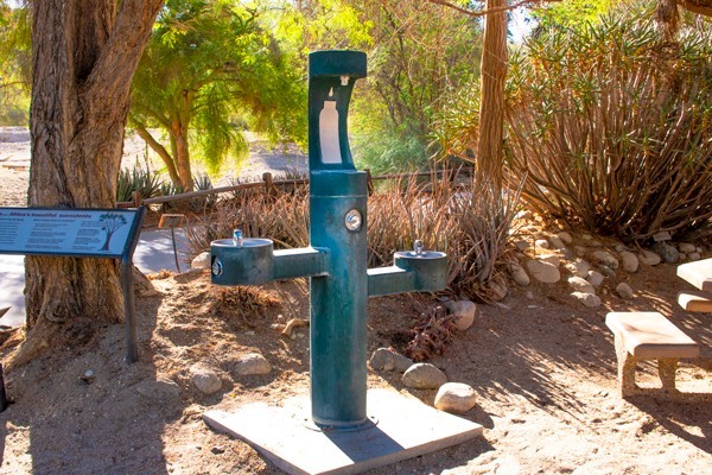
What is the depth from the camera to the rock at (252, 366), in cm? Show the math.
Opposite edges: (234, 368), (271, 366)
Actual size across the view ~ 22.2 cm
Apparent size = sqrt((271 - 234)**2 + (368 - 366)**2) = 37 px
Focal length ~ 830 px
Distance = focal length * actual size / apparent size = 830 * 22.2 / 37 = 498.0 cm
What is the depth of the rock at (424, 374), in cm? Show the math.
Opposite edges: (401, 377), (447, 378)
Actual size across the view ~ 26.9 cm
Apparent size = sqrt((447 - 401)**2 + (378 - 377)**2) = 46 px
Distance = focal length * actual size / apparent size = 830 * 26.9 / 46 = 485.4 cm
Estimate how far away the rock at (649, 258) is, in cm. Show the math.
Opposite edges: (637, 255), (661, 261)
Actual size across the view ~ 22.6 cm
Apparent size = sqrt((661 - 637)**2 + (261 - 255)**2) = 25 px
Distance = focal length * actual size / apparent size = 830 * 22.6 / 25 = 750.3 cm
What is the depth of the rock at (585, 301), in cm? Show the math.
Opposite edges: (570, 296), (600, 300)
Actual size across the view ~ 24.4 cm
Apparent size = sqrt((600 - 570)**2 + (300 - 296)**2) = 30 px
Distance = focal length * actual size / apparent size = 830 * 24.4 / 30 = 675.1 cm
